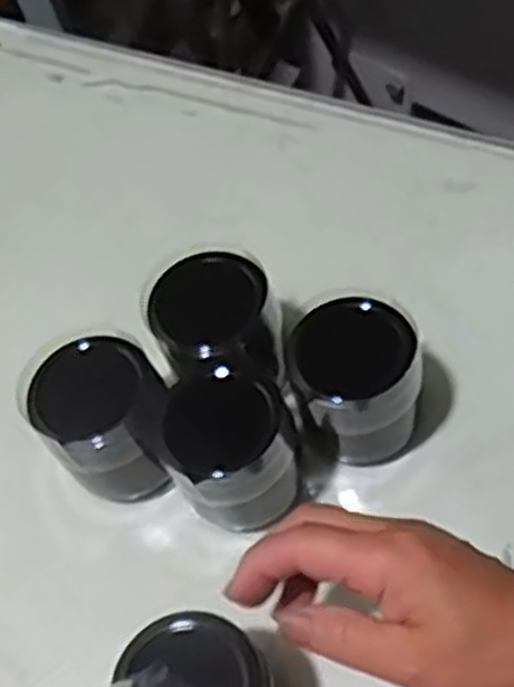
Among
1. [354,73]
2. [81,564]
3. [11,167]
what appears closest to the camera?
[81,564]

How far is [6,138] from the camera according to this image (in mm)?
654

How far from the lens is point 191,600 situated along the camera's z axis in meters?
0.467

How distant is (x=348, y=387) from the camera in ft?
1.424

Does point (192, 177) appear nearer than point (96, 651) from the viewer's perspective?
No

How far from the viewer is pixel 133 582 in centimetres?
47.7

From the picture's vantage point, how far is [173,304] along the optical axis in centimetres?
47.2

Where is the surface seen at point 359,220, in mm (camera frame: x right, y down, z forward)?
(64, -75, 559)

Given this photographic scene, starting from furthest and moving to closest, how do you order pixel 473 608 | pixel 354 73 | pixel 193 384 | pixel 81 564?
pixel 354 73, pixel 81 564, pixel 193 384, pixel 473 608

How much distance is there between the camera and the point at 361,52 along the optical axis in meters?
0.929

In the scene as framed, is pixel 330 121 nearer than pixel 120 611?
No

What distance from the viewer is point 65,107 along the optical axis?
656 millimetres

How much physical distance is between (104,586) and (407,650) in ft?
0.705

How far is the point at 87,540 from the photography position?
0.493m

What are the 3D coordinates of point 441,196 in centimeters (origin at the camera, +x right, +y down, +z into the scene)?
(11.6, -9.2, 56.0)

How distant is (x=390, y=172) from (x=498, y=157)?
69 mm

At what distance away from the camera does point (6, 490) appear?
20.14 inches

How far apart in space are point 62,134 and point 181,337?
0.789 feet

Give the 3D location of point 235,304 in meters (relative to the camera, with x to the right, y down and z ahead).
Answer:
(-0.011, -0.020, 0.471)

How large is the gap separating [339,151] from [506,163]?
10.7 cm

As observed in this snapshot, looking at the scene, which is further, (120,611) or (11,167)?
(11,167)

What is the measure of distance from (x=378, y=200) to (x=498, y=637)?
323 millimetres

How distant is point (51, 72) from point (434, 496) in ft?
1.361
